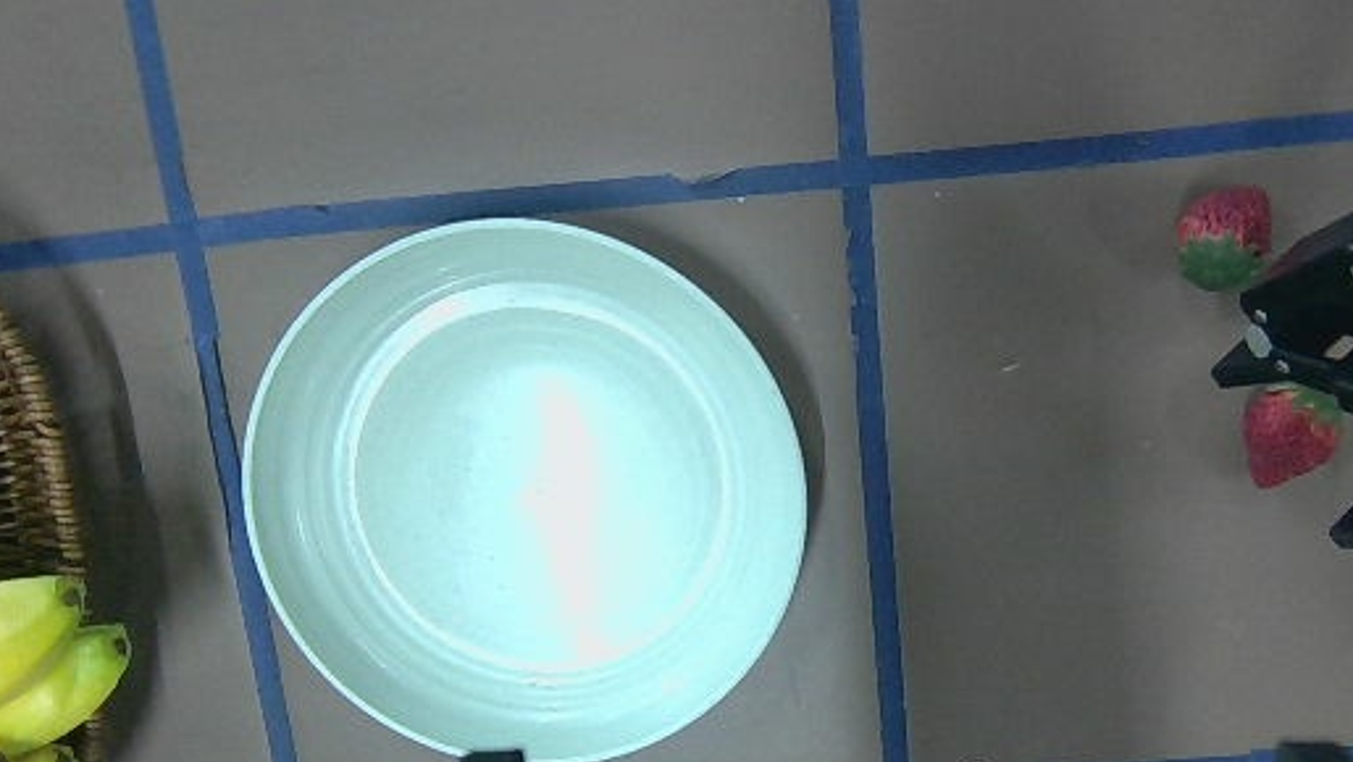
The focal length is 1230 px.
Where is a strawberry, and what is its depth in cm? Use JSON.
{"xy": [1222, 229], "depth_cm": 40.9}
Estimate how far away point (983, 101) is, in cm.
42.1
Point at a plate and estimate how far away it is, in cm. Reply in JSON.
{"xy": [529, 471], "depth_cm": 44.7}
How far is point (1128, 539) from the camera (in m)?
0.46
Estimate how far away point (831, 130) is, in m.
0.42
